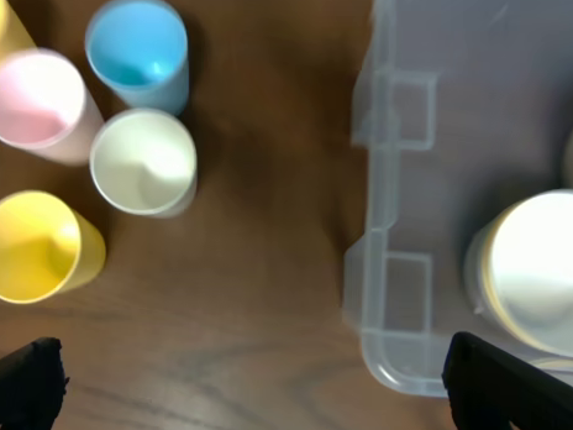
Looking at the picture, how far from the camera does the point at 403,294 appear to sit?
0.369m

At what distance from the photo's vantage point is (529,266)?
34.1cm

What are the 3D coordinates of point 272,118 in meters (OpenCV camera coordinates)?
(-0.015, -0.093, 0.386)

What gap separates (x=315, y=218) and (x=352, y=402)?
162 millimetres

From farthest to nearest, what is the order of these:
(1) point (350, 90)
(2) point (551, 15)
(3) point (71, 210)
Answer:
(1) point (350, 90)
(2) point (551, 15)
(3) point (71, 210)

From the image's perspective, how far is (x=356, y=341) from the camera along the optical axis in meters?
0.359

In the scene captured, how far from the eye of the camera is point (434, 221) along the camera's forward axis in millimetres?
383

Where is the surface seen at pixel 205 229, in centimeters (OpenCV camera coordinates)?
(-7.5, 1.3, 36.1)

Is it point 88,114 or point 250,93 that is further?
point 250,93

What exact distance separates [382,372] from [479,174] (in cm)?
24.5

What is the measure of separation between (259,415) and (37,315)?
214 mm

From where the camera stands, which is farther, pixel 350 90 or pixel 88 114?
pixel 350 90

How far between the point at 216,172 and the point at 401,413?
10.50 inches

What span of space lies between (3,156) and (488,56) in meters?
0.481

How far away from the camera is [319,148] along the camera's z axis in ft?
1.263

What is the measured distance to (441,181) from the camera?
39.0cm

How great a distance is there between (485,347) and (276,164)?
305mm

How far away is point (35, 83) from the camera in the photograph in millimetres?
306

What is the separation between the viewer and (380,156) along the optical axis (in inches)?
9.67

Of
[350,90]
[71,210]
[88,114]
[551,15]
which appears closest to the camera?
[71,210]

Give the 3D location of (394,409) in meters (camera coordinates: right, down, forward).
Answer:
(0.091, 0.167, 0.353)

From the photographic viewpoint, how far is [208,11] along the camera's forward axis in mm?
398

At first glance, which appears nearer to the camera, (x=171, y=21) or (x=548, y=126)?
(x=171, y=21)
